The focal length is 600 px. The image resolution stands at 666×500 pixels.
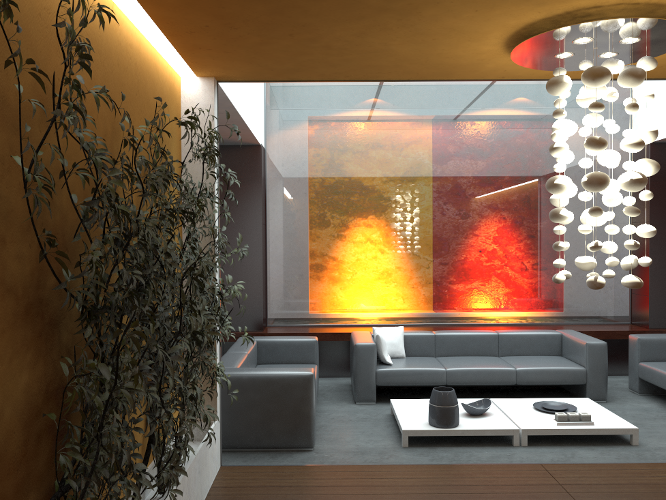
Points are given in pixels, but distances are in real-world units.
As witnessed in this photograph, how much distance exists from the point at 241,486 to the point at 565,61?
12.0 feet

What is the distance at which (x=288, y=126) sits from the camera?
8215 mm

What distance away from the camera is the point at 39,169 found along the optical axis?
1903 millimetres

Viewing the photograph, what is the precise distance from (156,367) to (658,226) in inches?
280

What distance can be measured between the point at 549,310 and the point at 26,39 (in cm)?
750

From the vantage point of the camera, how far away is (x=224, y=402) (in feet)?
16.5

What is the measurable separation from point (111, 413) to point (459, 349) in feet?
19.0

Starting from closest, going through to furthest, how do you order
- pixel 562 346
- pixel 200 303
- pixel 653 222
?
1. pixel 200 303
2. pixel 562 346
3. pixel 653 222

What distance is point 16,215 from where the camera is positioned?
2.12 meters

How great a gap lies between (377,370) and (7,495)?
476 cm

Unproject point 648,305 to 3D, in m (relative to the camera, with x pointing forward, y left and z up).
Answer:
(7.83, -4.08, -0.71)

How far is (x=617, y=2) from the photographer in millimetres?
3184

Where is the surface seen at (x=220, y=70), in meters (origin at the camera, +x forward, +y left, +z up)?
(4.38, 0.82, 1.30)

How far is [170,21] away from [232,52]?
0.62 m

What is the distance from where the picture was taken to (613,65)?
361cm

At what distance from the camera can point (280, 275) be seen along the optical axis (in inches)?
325

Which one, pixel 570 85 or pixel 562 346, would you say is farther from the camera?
pixel 562 346

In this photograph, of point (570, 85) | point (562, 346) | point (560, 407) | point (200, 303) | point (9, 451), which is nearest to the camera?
point (9, 451)

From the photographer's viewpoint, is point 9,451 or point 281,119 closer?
point 9,451

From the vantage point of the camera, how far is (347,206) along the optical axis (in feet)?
27.0

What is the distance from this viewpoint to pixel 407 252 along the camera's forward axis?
8250 millimetres

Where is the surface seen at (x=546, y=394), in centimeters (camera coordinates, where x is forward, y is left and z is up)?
(689, -243, -165)

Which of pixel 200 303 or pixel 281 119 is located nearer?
pixel 200 303
